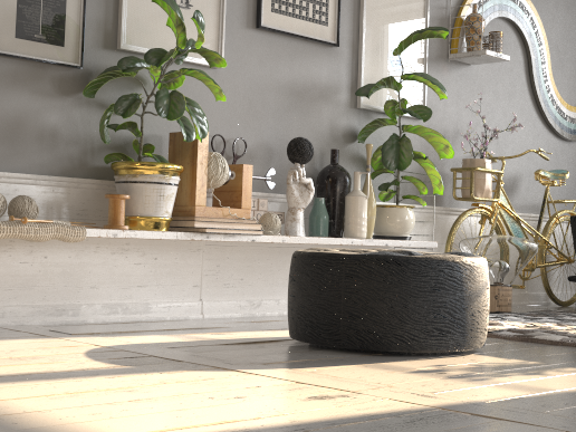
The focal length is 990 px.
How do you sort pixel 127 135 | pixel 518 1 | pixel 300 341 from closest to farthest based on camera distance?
pixel 300 341
pixel 127 135
pixel 518 1

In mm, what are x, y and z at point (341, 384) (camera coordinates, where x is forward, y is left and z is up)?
(2609, -139, -442)

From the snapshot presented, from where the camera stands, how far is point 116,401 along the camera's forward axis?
2.24m

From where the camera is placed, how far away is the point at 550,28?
672 centimetres

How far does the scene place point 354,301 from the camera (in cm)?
332

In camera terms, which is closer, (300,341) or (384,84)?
(300,341)

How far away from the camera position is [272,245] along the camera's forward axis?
16.0ft

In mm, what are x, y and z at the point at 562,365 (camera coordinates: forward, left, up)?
(3240, -891, -486)

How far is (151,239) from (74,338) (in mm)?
954

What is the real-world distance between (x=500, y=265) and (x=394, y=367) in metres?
2.52

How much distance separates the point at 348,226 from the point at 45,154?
5.28ft

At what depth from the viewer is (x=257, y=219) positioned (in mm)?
4666

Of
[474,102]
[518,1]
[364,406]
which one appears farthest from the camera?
[518,1]

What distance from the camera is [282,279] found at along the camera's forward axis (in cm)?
493

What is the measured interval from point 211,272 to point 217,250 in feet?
0.35

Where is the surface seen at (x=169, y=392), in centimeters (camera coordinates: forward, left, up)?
(239, 29, -42)

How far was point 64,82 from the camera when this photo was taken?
4.03 m

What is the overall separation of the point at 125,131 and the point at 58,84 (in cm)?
38

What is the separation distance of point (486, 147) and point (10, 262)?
310 cm

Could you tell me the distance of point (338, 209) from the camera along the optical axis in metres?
4.96

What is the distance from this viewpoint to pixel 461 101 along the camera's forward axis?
19.6ft

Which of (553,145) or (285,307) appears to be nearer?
(285,307)

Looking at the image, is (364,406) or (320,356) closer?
(364,406)
